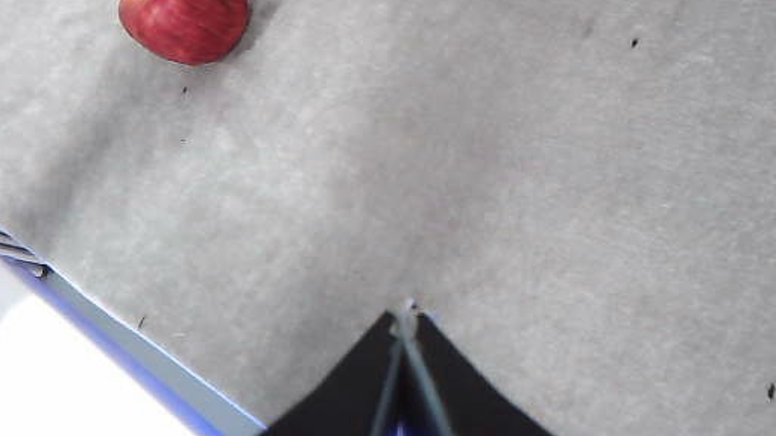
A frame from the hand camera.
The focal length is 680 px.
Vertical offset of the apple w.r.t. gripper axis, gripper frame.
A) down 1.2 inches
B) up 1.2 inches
B) up 1.2 inches
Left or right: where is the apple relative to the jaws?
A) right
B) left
B) left
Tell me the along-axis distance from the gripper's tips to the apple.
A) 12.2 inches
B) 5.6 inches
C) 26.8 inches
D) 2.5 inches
A) 12.2 inches
